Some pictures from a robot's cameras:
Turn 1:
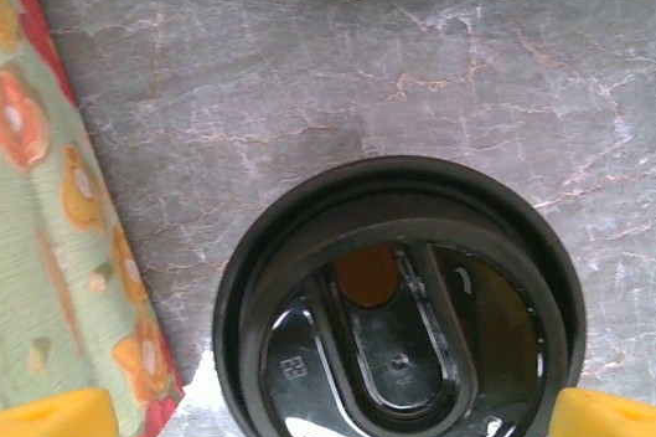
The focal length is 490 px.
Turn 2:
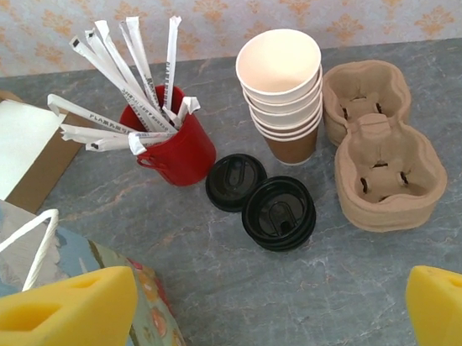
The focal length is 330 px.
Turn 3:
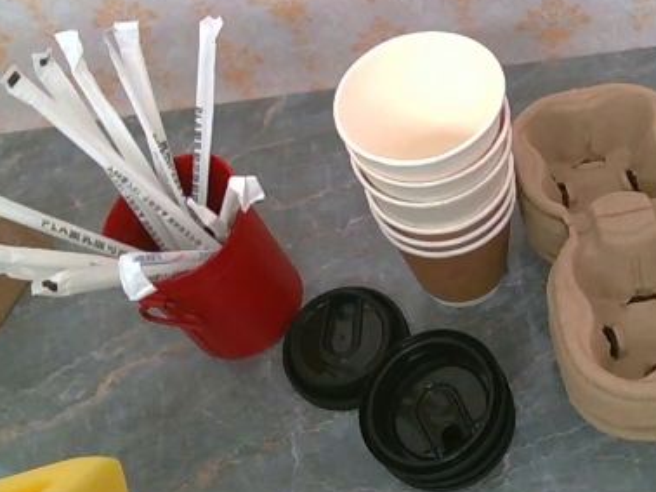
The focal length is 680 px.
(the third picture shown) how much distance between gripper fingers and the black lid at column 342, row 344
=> 14.6 inches
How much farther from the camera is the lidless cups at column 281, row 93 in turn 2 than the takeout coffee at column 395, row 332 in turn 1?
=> 8.1 inches
